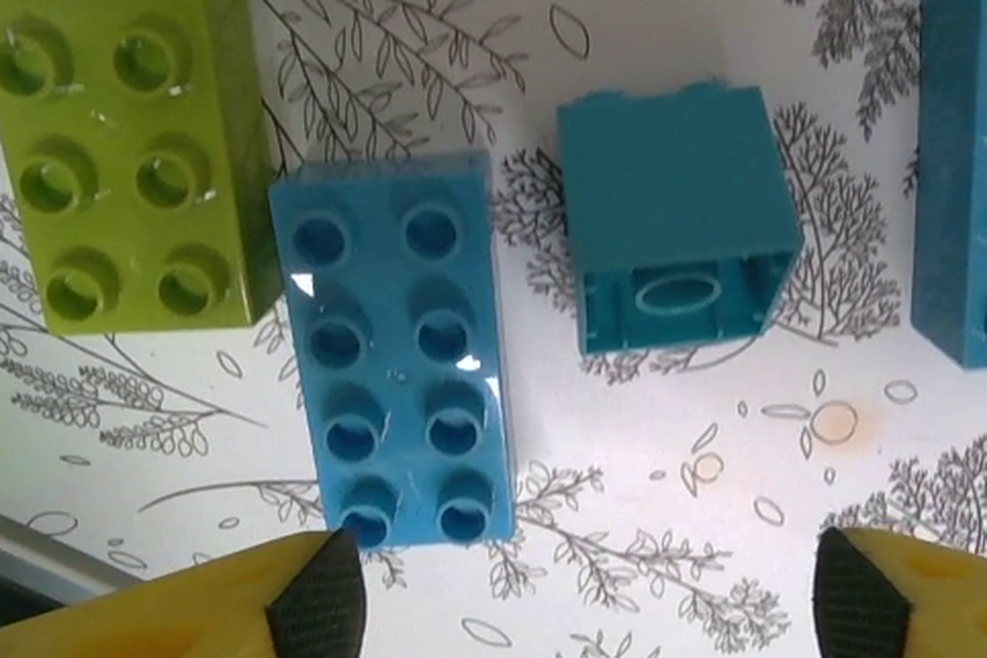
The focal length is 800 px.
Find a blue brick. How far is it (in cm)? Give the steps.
Location: (393, 377)
Endpoints: (298, 361), (498, 347)
Apparent span = √((498 - 298)² + (361 - 347)²) = 200 px
Real span ≈ 3.0 cm
Distance from the camera = focal length · real span / apparent span = 800 · 3.0 / 200 = 12.0 cm
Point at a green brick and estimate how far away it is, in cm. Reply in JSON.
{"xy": [97, 101], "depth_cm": 10.9}
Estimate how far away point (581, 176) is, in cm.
11.5
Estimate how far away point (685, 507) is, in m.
0.157
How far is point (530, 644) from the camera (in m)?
0.166
